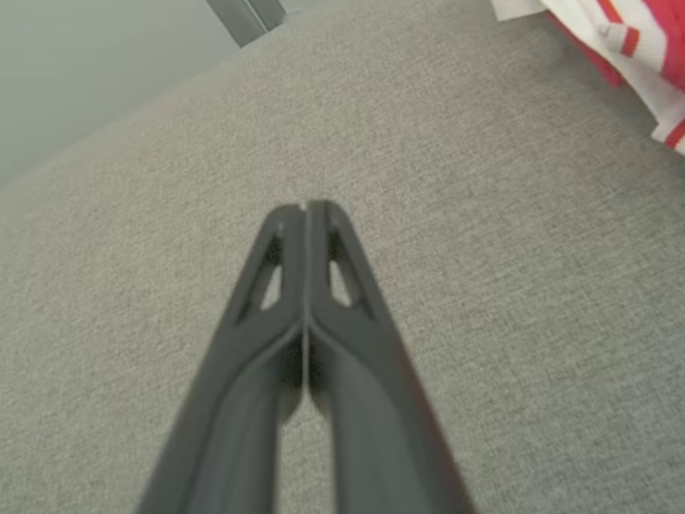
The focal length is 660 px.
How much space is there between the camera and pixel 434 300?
23.8 centimetres

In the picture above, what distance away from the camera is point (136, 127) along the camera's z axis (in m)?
0.453

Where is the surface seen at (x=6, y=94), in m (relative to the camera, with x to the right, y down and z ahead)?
(-0.427, -0.204, 0.785)

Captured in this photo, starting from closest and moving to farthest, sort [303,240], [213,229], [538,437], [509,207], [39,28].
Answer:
1. [303,240]
2. [538,437]
3. [509,207]
4. [213,229]
5. [39,28]

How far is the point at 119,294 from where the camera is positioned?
12.66 inches

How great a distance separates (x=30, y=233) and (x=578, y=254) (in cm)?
33.9

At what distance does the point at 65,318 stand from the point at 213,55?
0.543 metres

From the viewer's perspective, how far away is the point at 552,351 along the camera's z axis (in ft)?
0.692

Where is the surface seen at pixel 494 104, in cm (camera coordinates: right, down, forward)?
(6.5, -6.5, 28.3)

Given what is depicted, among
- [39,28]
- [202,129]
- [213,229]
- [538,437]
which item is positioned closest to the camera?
[538,437]

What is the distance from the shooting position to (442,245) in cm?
25.0

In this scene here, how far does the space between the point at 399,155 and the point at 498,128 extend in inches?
1.71

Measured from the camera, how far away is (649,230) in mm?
218

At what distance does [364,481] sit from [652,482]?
142 mm

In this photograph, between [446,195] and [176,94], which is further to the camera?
[176,94]

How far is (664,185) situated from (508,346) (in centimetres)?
7.5

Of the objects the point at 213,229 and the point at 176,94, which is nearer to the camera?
the point at 213,229

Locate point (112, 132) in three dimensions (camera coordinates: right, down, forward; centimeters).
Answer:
(-17.1, -9.2, 47.1)

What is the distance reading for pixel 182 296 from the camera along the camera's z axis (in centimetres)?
29.9

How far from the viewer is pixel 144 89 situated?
80.7cm

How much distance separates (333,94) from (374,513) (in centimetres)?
30.4

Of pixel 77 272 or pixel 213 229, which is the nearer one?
pixel 213 229

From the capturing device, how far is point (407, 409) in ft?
0.233
